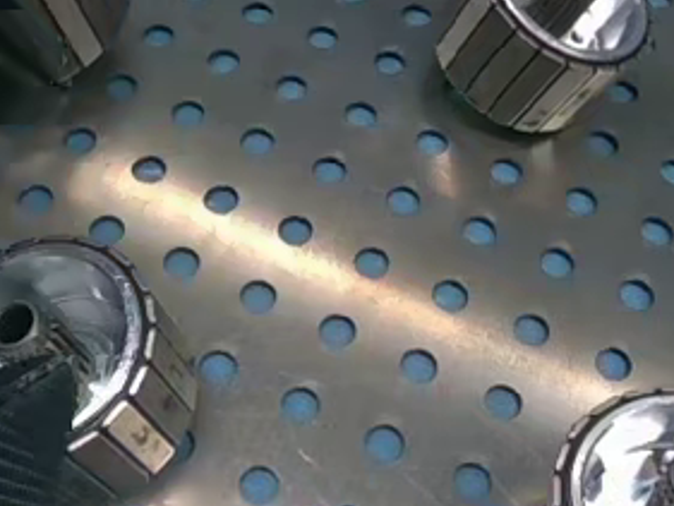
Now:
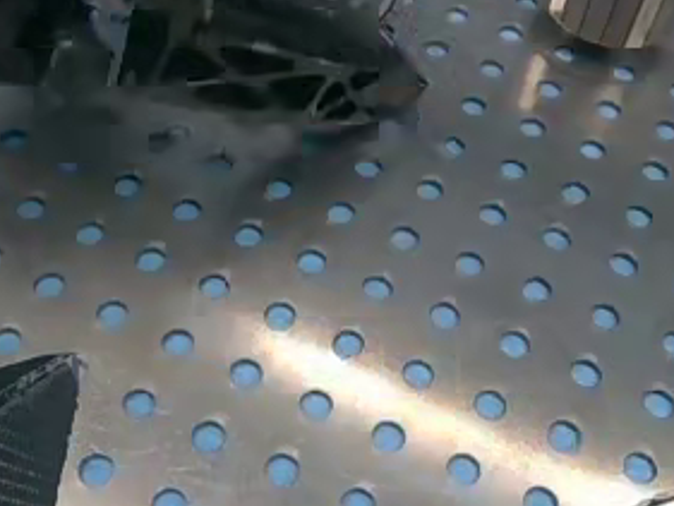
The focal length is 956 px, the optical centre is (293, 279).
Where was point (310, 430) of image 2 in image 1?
[250, 324]
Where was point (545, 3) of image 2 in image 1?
out of view
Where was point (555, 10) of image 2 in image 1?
out of view
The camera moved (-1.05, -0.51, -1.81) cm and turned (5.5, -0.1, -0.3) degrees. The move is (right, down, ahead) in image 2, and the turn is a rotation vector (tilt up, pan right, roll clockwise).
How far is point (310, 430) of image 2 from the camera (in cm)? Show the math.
In image 1: (250, 324)
Lens distortion: small
Corrected for the turn = (250, 324) rotated by (-5.5, 0.1, 0.3) degrees = (251, 416)
Parallax in x = 251 − 310 = -59 px
Pixels from centre = 251 − 293 = -42 px
Depth = (focal length × move right − pixels from centre × move ahead) ÷ parallax = (956 × (-1.05) − (-42) × (-1.81)) ÷ (-59) = (-1003.8 − 76.02) ÷ (-59) = -1079.82 ÷ (-59) = 18.3 cm
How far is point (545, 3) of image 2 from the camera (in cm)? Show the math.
In image 1: out of view, so can't triangulate
Depth by eye ≈ 26.5 cm
